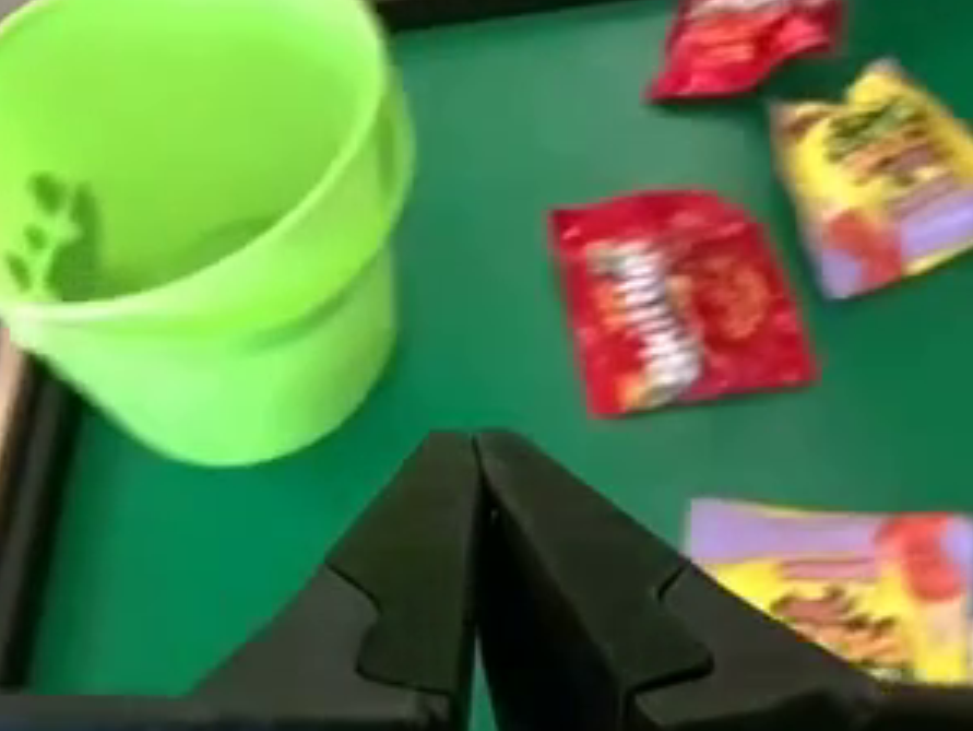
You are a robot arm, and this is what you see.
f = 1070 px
Q: Would the green bucket at (155, 175) be left of centre in a horizontally flipped copy of this image?
A: no
Q: Say the red packet at (673, 276) is blown leftward. Does it drift toward the middle or the edge of the image?
A: the middle
